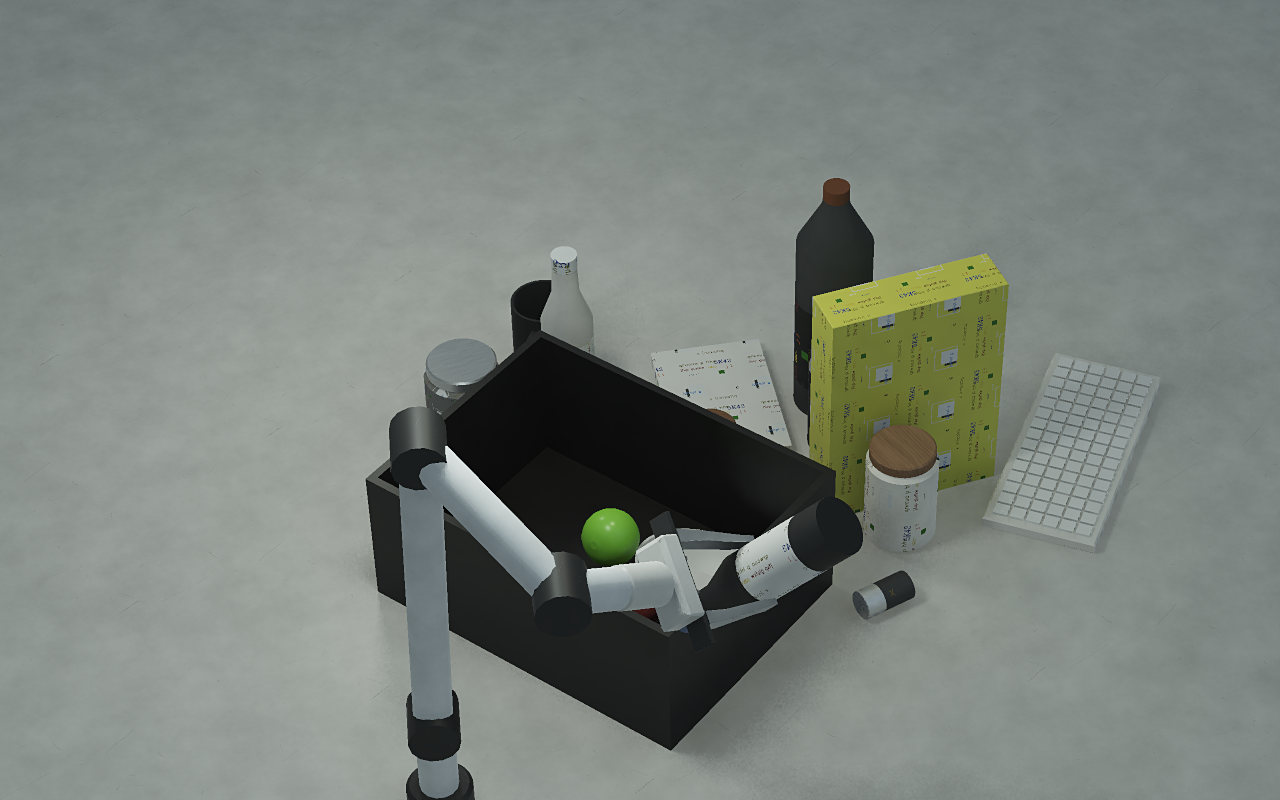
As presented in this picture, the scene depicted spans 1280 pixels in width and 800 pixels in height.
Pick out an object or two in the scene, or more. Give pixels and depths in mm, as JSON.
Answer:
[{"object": "box", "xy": [910, 369], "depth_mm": 3303}, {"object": "keyboard", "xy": [1072, 452], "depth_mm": 3463}]

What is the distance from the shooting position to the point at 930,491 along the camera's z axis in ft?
10.896

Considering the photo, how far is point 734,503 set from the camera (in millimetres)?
3349

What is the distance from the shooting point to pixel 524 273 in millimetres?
3750

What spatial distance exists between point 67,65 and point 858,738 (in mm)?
1588

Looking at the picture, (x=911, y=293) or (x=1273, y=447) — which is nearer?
(x=911, y=293)

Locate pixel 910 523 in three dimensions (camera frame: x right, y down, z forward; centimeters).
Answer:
(29.7, 13.6, 333.6)

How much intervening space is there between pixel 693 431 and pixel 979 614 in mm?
369

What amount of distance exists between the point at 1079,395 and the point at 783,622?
1.668 ft

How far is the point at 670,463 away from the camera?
3.380 m

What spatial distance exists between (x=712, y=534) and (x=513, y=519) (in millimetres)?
235

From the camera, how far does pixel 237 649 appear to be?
3.281 m

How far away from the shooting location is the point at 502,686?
10.606 feet

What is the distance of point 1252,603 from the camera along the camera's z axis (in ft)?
10.833

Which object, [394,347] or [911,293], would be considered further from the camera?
[394,347]

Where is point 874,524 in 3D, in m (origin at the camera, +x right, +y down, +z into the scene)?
(0.259, 0.138, 3.355)

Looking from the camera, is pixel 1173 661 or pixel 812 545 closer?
pixel 812 545

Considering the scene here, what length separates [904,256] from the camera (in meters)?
3.760
